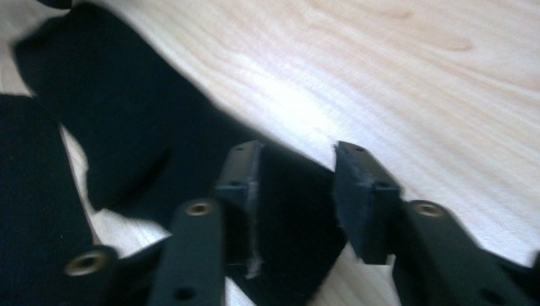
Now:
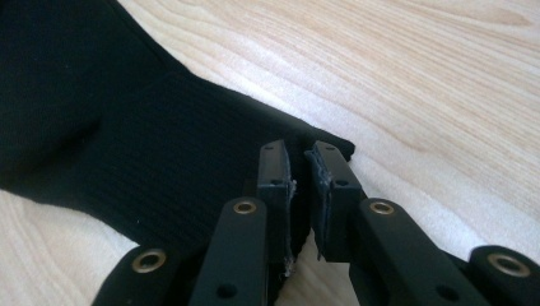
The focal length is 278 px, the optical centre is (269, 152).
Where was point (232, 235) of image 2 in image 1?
on the gripper
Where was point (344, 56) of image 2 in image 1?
[380, 114]
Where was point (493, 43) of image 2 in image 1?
[529, 110]
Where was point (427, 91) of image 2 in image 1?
[460, 155]
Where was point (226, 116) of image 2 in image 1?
[269, 170]
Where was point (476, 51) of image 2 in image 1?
[512, 117]
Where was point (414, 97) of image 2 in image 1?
[447, 161]
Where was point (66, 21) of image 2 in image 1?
[122, 63]
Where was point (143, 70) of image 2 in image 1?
[192, 118]
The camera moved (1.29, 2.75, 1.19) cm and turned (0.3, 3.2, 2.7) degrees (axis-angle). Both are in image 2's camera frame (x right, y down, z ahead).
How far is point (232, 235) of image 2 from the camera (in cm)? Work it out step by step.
In image 1: it moves with the camera, so can't triangulate
Estimated depth ~ 6.1 cm
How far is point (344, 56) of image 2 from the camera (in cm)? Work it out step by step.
In image 1: (380, 114)
Lens distortion: small
Without the rotation = (380, 114) rotated by (-0.3, -3.2, -2.7) degrees = (360, 112)
Parallax in y = 112 - 56 = 56 px
Pixels from centre = 112 - 152 = -40 px
Depth = (focal length * move down - pixels from centre * move ahead) / parallax = (278 * 2.75 - (-40) * 1.19) / 56 = (764.5 - (-47.6)) / 56 = 812.1 / 56 = 14.5 cm
